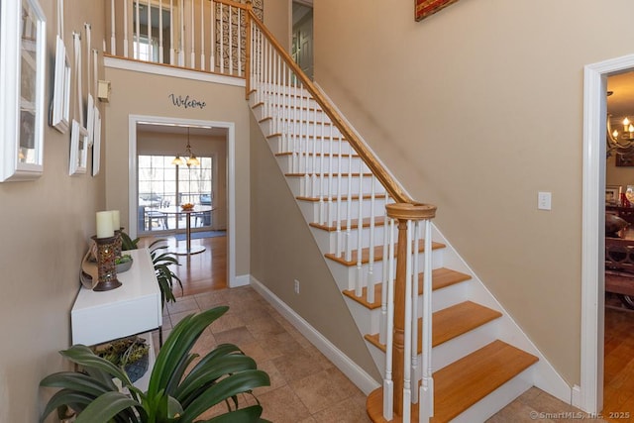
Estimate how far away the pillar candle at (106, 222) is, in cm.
153.6
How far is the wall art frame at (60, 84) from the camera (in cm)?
108.1
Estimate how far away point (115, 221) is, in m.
2.189
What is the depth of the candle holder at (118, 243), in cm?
172.6
